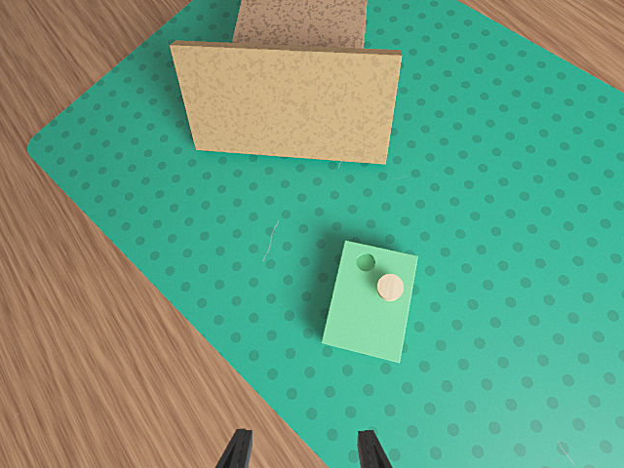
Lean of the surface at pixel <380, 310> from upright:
90 deg
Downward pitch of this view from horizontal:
72 deg
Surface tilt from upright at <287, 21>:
90 deg
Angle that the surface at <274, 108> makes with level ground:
59 deg
